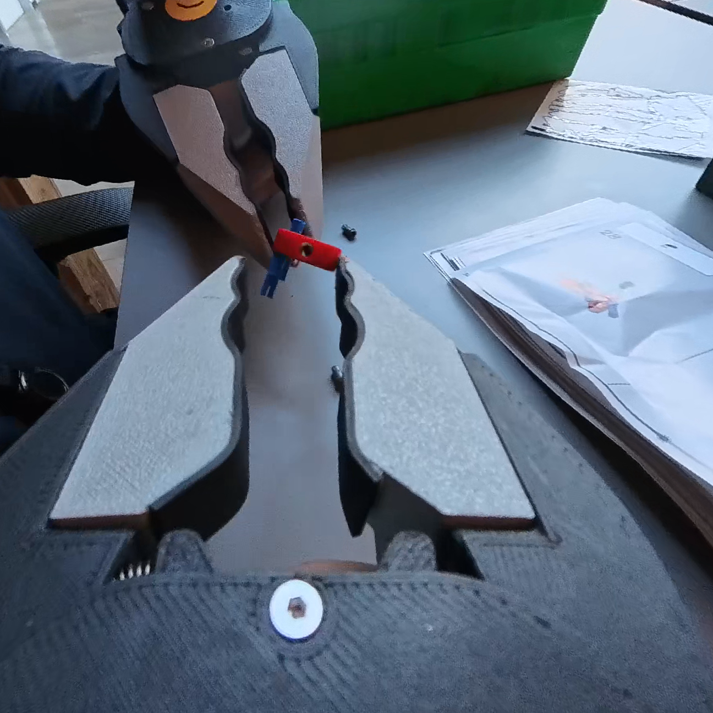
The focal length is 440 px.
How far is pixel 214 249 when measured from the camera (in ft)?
0.88

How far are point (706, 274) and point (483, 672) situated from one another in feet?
0.84

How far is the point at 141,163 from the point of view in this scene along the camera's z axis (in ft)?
1.04

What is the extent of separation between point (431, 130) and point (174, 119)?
9.50 inches

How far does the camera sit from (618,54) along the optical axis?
43.3cm

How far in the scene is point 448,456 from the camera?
0.08 meters

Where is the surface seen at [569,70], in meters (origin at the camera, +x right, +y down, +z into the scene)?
(0.185, -0.256, 0.395)

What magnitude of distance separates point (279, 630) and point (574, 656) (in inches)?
1.22

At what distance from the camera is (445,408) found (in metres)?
0.09

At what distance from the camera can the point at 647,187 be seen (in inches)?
11.89

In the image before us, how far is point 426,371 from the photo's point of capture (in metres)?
0.09

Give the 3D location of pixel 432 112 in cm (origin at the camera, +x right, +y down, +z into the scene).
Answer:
(6.3, -21.2, 37.2)

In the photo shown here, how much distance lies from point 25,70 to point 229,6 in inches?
9.00

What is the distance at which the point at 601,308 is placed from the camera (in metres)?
0.23

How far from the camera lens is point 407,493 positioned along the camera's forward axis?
71 millimetres

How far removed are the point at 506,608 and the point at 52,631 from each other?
0.05 m

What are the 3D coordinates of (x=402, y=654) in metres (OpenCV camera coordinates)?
(0.004, 0.031, 0.052)
